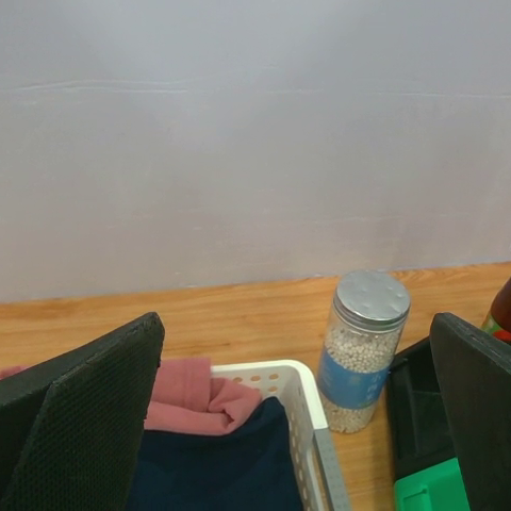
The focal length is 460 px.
tool tip to the jar lid near (x=373, y=302), distance please
Measure in millimeters. My estimate: 201 mm.
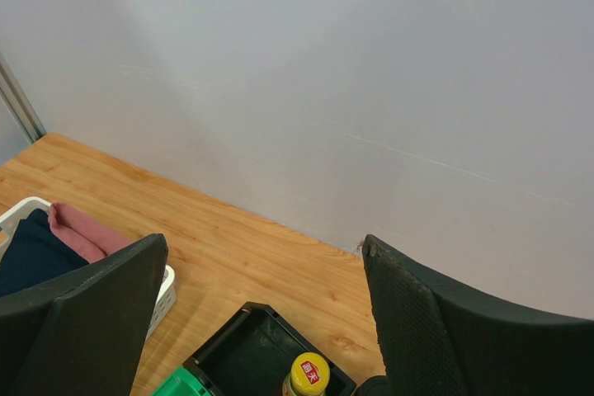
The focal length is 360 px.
tool tip to the jar lid near (x=310, y=367), distance please
Measure in millimeters. My estimate: 205 mm.
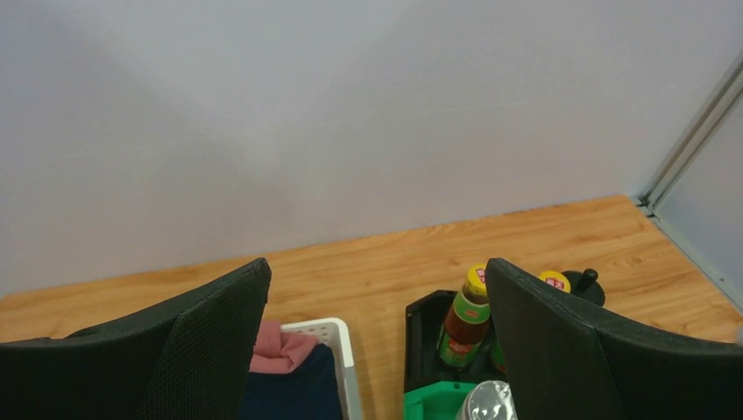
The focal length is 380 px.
tool tip to the navy cloth near (x=298, y=394), distance please
Measure in millimeters. My estimate: 349 mm.
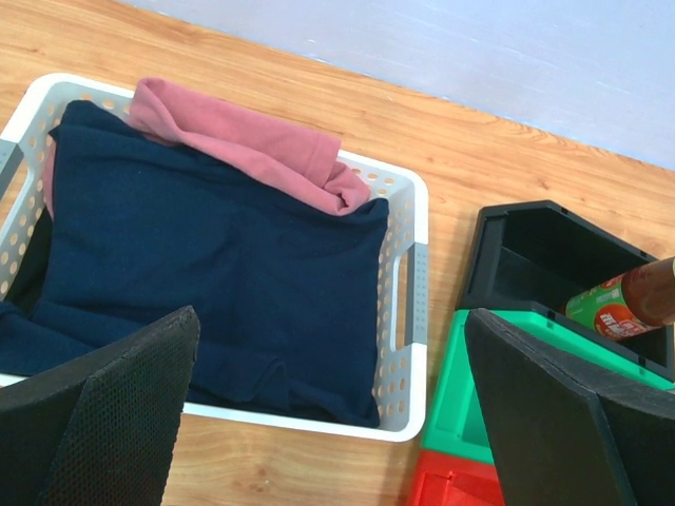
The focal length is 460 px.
tool tip to the sauce bottle near (x=655, y=294), distance please
Measure in millimeters. My estimate: 334 mm.
